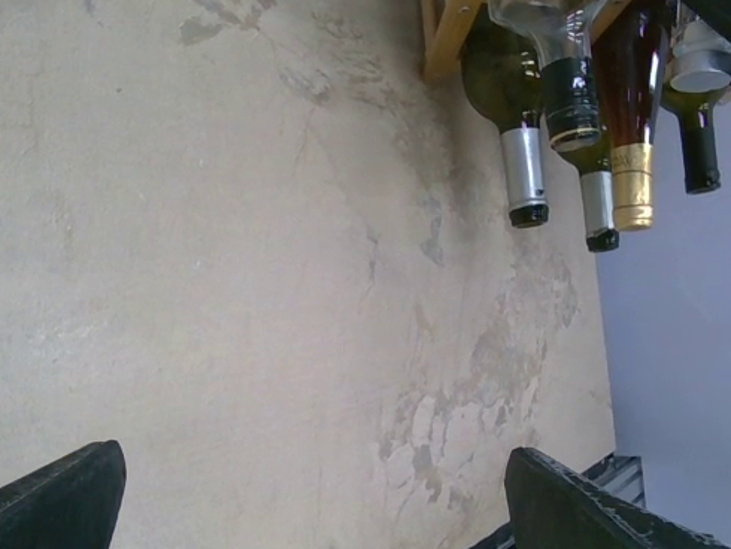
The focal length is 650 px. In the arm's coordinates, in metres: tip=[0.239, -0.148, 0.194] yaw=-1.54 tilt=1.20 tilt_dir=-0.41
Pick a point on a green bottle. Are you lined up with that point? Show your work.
Green bottle: at (497, 54)
Where the gripper would land, going straight down: (3, 454)
Error right in the image ≈ 0.268 m
Error up in the image ≈ 0.280 m
Image right, in the arm's axes = (cos(yaw), sin(yaw)) = (cos(-1.54), sin(-1.54)) = (0.031, -1.000)
Image up, in the arm's axes = (-sin(yaw), cos(yaw)) = (1.000, 0.031)
Move = error right · image right + error up · image up = 0.268 · (0.031, -1.000) + 0.280 · (1.000, 0.031) = (0.288, -0.259) m
New position = tip + move = (0.239, -0.148) + (0.288, -0.259) = (0.527, -0.407) m
Length of the move = √(0.288² + (-0.259)²) = 0.387 m
Lined up (within 0.02 m)? 0.387 ≥ 0.02, so no
